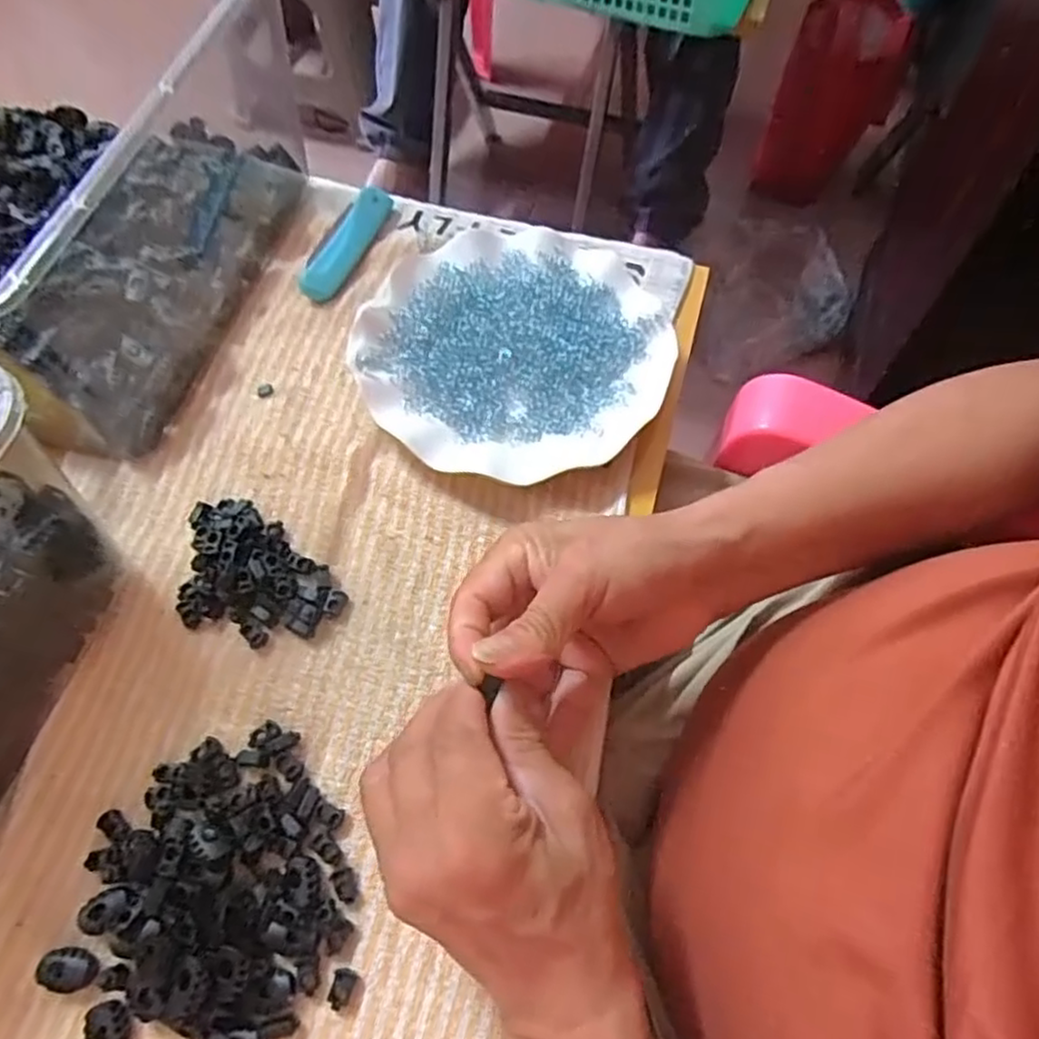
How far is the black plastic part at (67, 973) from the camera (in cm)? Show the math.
Edges: (35, 970), (100, 970)
True span parallel to the image plane ~ 2.8 cm
Apparent span = 100 - 35 = 65 px
Focal length ~ 700 px
Depth = focal length * true span / apparent span = 700 * 2.8 / 65 = 30.2 cm
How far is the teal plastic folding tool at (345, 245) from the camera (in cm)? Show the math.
Edges: (386, 192), (307, 298)
True span parallel to the image plane ~ 8.9 cm
Apparent span = sqrt((386 - 307)**2 + (298 - 192)**2) = 132 px
Depth = focal length * true span / apparent span = 700 * 8.9 / 132 = 47.2 cm
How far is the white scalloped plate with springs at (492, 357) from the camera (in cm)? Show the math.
Edges: (345, 357), (677, 357)
True span parallel to the image plane ~ 20.3 cm
Apparent span = 677 - 345 = 332 px
Depth = focal length * true span / apparent span = 700 * 20.3 / 332 = 42.8 cm
